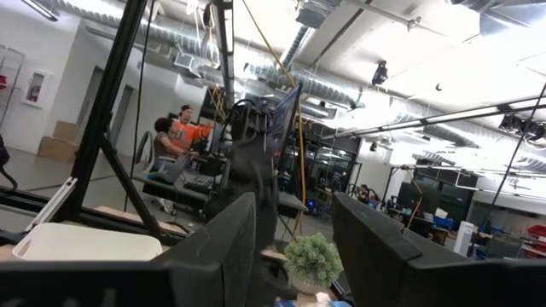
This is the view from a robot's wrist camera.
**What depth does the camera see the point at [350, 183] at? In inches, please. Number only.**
231.9

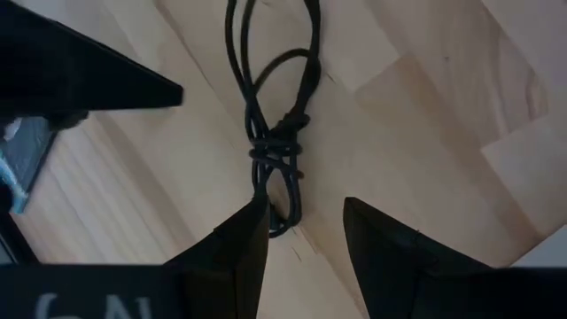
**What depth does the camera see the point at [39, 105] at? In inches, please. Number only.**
4.3

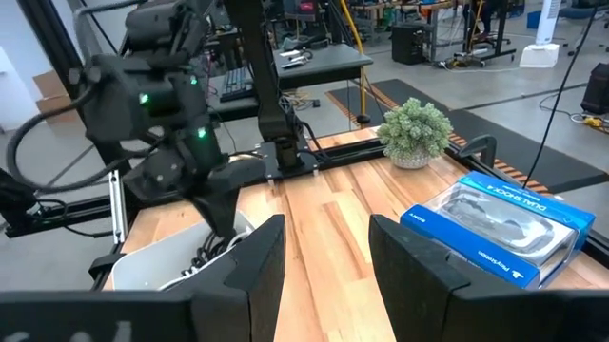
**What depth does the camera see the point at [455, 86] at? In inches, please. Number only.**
149.5

